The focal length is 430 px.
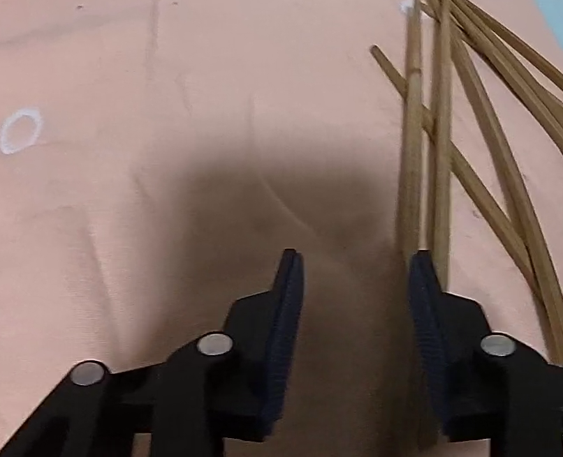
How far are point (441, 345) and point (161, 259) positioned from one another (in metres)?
0.102

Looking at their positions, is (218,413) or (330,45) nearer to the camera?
(218,413)

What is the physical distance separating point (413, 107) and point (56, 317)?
0.566 ft

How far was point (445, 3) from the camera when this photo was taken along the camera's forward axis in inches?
8.54

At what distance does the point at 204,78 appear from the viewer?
190 millimetres

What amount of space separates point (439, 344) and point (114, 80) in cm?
18.0

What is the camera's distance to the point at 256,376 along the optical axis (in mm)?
79

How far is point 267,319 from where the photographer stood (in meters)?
0.092

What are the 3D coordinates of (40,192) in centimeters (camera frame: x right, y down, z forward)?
(-10.1, -1.0, 15.9)

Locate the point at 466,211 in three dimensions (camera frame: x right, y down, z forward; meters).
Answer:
(0.074, -0.005, 0.162)

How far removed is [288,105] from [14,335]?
0.149 m

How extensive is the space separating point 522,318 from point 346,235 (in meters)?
0.074

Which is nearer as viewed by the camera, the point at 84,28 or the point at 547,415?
the point at 547,415

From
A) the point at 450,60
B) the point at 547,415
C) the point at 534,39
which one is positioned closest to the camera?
the point at 547,415

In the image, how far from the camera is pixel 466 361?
76mm

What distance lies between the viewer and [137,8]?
214 millimetres

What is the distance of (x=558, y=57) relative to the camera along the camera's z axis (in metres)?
0.216

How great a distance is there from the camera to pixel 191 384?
2.90 inches

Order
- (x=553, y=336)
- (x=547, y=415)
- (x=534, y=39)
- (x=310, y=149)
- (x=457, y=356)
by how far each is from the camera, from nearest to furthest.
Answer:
(x=547, y=415) < (x=457, y=356) < (x=553, y=336) < (x=310, y=149) < (x=534, y=39)

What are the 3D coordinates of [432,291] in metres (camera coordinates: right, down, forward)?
(0.035, 0.016, 0.097)

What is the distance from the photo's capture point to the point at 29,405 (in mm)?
121

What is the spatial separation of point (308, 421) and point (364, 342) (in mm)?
33

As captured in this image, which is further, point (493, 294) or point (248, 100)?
point (248, 100)
